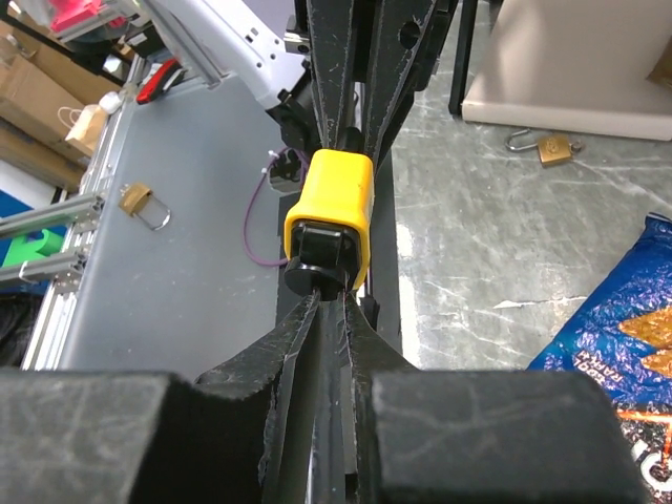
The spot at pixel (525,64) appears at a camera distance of 52.3cm.
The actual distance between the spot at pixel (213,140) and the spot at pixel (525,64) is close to 50.4cm.
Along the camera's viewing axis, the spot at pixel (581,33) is 51.2cm out.
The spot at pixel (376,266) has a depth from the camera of 51.1cm.
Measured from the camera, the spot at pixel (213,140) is 72.3cm away.
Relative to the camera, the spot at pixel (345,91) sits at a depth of 16.5cm.
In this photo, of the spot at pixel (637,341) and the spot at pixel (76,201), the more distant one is the spot at pixel (76,201).
